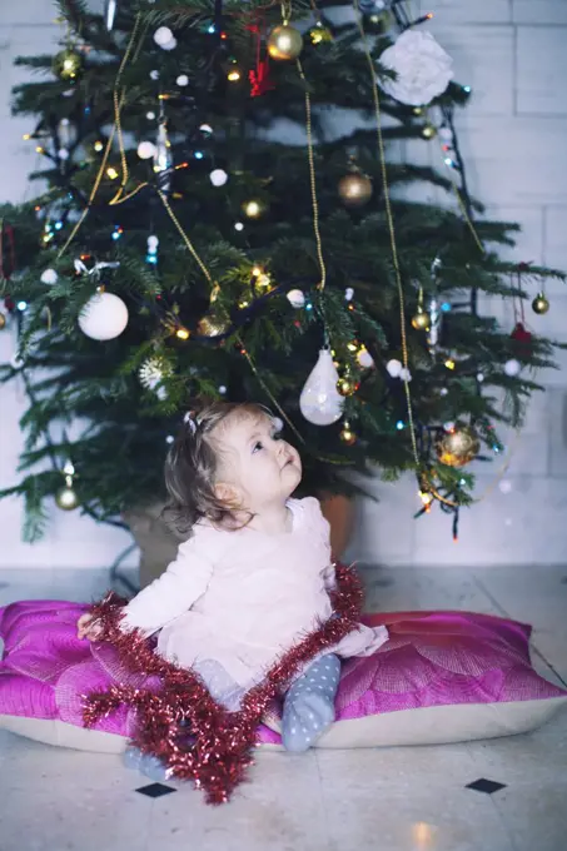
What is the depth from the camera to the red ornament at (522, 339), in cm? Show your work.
Edges: (521, 321), (521, 359)
Actual size across the line of sight ≈ 10.9 cm
Size in pixels = 359 − 321 = 38 px
Focal length ≈ 1020 px
Depth = focal length × actual size / size in pixels = 1020 × 10.9 / 38 = 292.6 cm
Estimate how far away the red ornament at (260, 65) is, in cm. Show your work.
Edges: (253, 25), (261, 95)
Actual size across the line of sight ≈ 18.8 cm
Size in pixels = √((261 − 253)² + (95 − 25)²) = 70 px
Depth = focal length × actual size / size in pixels = 1020 × 18.8 / 70 = 273.9 cm
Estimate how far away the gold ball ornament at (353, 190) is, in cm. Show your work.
Edges: (338, 188), (372, 188)
Actual size across the line of sight ≈ 9.6 cm
Size in pixels = 372 − 338 = 34 px
Depth = focal length × actual size / size in pixels = 1020 × 9.6 / 34 = 288.0 cm
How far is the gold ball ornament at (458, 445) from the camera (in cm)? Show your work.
Edges: (436, 447), (479, 447)
Actual size across the line of sight ≈ 12.1 cm
Size in pixels = 479 − 436 = 43 px
Depth = focal length × actual size / size in pixels = 1020 × 12.1 / 43 = 287.0 cm
